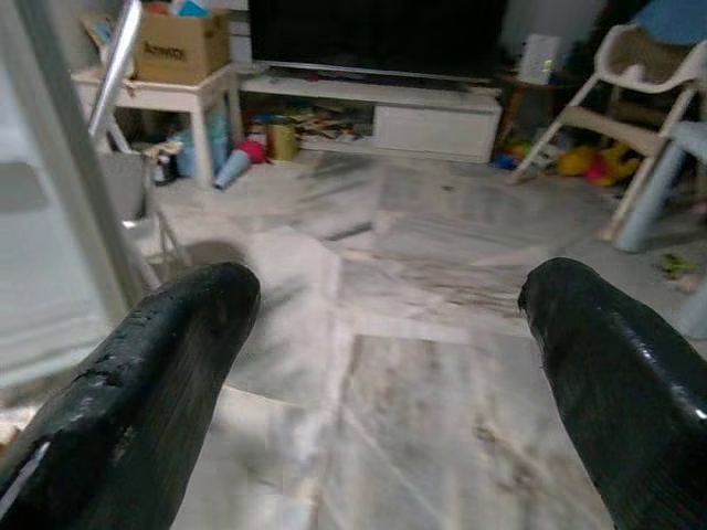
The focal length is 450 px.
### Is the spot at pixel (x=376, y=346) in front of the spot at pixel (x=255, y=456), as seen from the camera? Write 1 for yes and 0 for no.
0

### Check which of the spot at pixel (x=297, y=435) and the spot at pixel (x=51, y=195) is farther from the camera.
the spot at pixel (x=297, y=435)

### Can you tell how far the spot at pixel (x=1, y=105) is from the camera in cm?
about 50.8 centimetres

